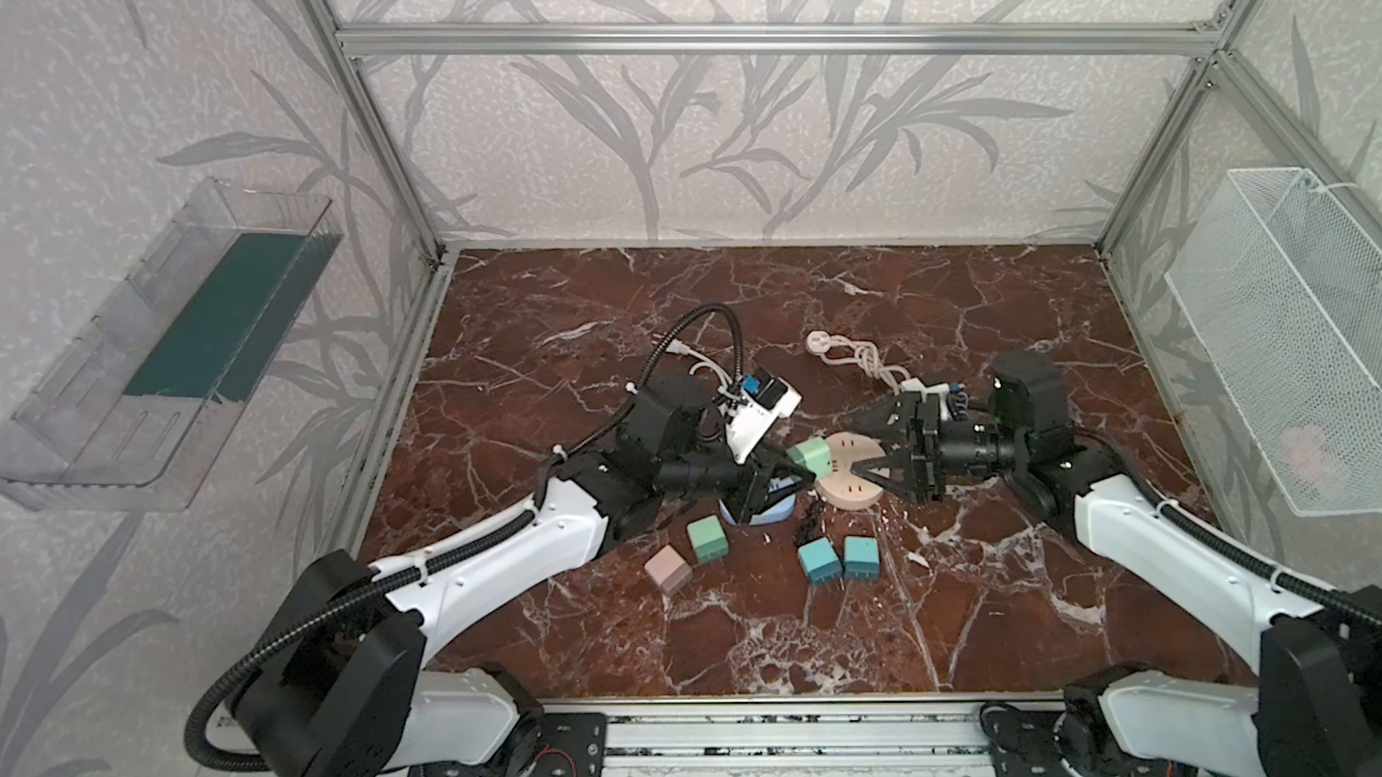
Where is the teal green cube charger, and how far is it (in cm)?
(860, 551), 87.8 cm
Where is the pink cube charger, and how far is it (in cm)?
(666, 567), 85.9 cm
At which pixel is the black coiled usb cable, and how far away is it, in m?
(812, 527), 0.907 m
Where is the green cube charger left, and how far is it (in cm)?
(711, 543), 87.8 cm
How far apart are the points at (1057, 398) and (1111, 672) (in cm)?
27.3
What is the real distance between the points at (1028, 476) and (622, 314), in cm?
68.6
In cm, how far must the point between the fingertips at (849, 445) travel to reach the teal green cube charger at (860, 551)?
18.0
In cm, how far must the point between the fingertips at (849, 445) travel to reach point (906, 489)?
7.5
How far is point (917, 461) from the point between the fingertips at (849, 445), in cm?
8.3
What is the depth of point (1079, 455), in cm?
65.3
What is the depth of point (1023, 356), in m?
0.704
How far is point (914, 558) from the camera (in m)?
0.892
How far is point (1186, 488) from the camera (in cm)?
95.6
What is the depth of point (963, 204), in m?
1.239
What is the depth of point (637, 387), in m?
0.644
